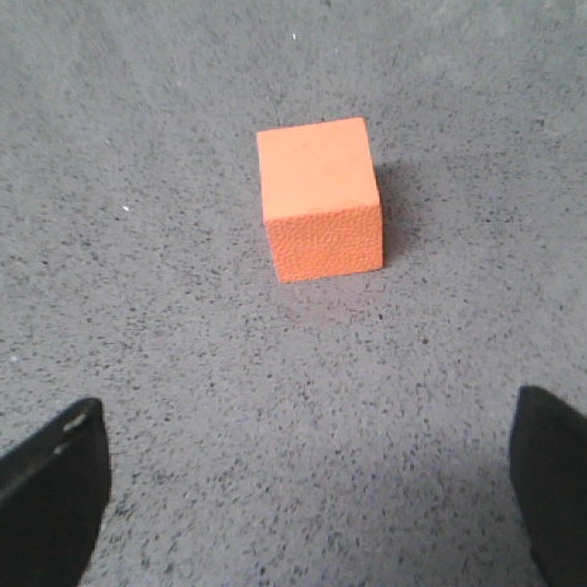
Q: The orange cube — real length? A rough figure will do. Don't use digits.
A: eight centimetres
Q: teleop here, will the orange cube fit between the pads at 10 centimetres open? Write 1 for yes and 0 for no.
A: 1
